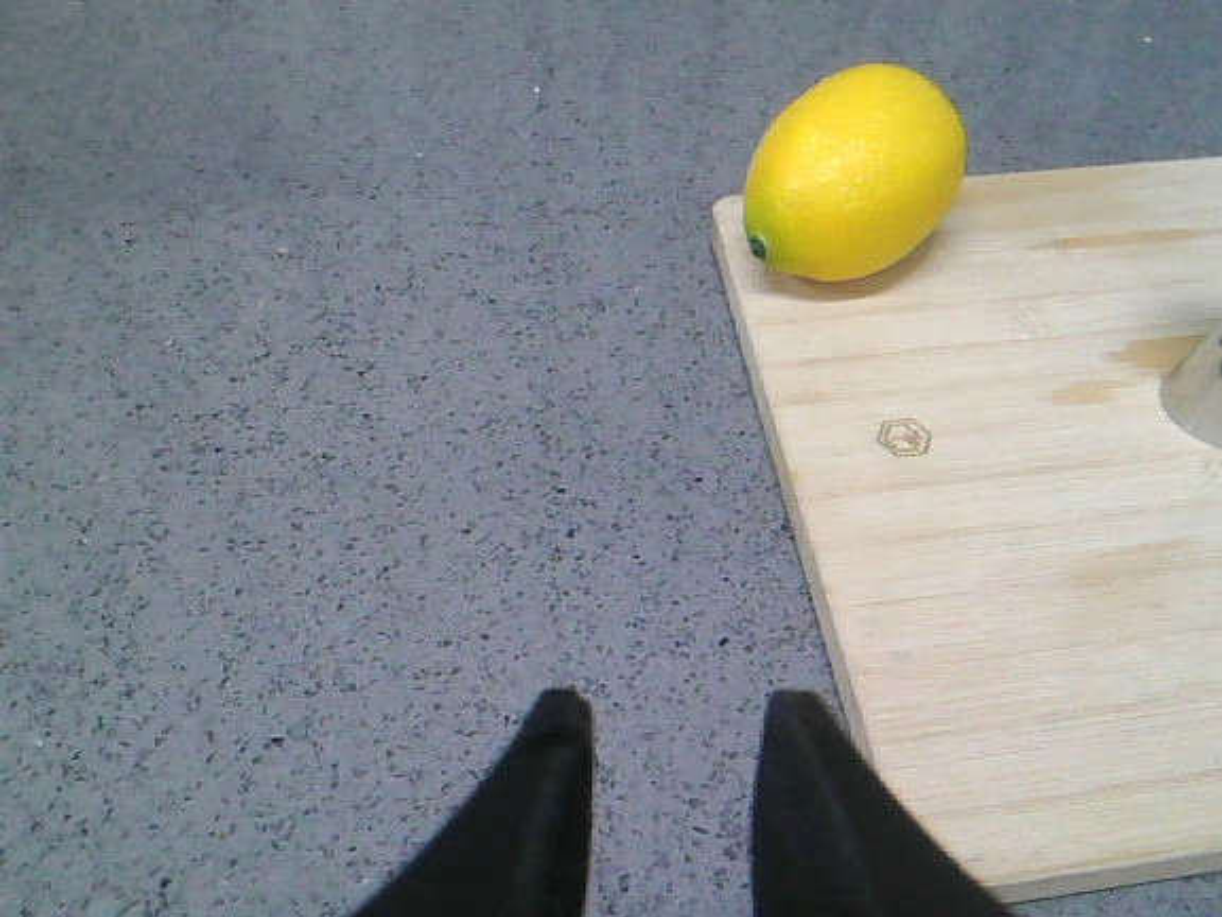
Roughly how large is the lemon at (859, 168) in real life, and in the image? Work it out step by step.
True size ≈ 8.4 cm
Opposite edges: (766, 262), (941, 87)
Size in pixels = √((941 - 766)² + (262 - 87)²) = 247 px
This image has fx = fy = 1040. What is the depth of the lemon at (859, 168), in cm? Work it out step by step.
Depth = focal length · true size / size in pixels = 1040 · 8.4 / 247 = 35.4 cm
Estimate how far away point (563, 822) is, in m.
0.086
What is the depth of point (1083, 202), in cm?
42.3
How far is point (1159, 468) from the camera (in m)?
0.331
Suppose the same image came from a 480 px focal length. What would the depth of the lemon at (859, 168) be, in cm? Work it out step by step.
Depth = focal length · true size / size in pixels = 480 · 8.4 / 247 = 16.3 cm
